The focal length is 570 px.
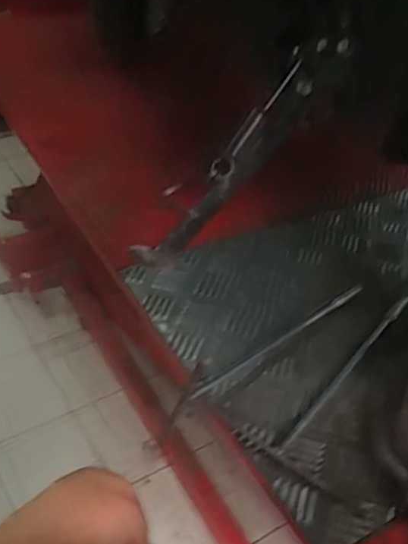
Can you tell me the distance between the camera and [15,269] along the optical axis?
1.315m

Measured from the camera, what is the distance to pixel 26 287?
1.298 m

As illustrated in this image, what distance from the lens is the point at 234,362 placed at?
0.560 meters

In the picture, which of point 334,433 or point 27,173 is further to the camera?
point 27,173

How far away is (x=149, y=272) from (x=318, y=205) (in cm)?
23.6

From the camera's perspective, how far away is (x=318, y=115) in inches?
18.25

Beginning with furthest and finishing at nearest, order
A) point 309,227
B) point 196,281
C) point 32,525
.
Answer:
point 309,227, point 196,281, point 32,525

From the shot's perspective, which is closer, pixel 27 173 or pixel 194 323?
pixel 194 323

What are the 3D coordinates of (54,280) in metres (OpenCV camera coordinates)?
(-0.325, 0.021, 1.289)

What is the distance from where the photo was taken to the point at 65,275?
1.291 meters

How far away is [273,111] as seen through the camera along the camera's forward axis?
453 mm

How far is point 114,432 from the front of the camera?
1032 mm

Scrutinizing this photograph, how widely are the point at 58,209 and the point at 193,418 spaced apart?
1.907ft

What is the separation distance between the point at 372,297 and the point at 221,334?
19.0cm

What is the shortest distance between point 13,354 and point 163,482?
410 millimetres

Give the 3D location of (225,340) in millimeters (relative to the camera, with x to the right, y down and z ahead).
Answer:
(23, 72, 601)

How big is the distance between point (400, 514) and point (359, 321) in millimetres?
225

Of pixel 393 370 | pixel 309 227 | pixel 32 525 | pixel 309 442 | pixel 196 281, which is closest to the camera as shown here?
pixel 32 525

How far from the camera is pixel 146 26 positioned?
1.094 m

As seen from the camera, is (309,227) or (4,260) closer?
(309,227)

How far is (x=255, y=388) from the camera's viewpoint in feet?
1.823

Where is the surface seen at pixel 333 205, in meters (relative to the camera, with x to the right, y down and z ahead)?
(0.172, -0.088, 0.762)

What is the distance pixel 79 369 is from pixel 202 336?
0.607m
